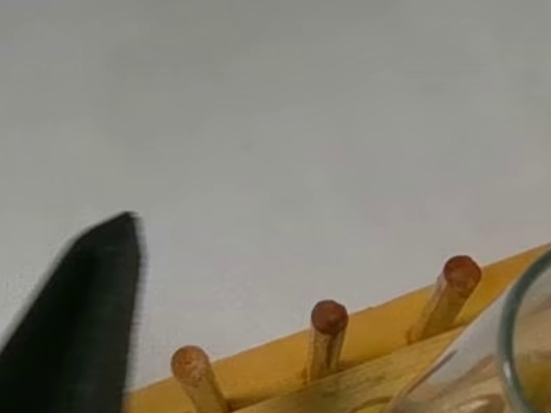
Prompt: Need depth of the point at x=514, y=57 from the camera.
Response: Maybe 29.2 centimeters.

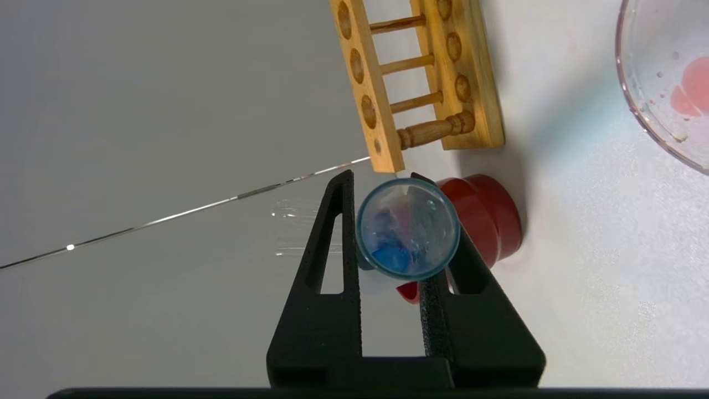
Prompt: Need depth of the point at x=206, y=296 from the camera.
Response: Maybe 42.2 centimeters.

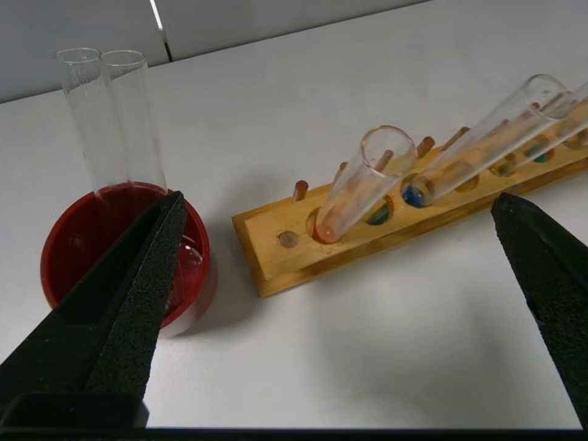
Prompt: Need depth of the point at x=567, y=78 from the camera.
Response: Maybe 37.4 centimeters.

